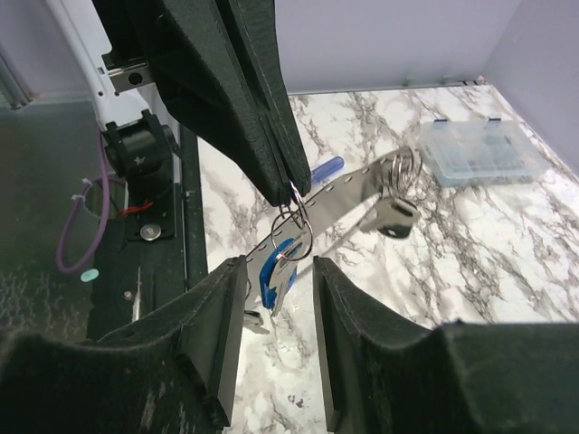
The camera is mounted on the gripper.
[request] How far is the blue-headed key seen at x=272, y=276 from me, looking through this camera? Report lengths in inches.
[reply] 6
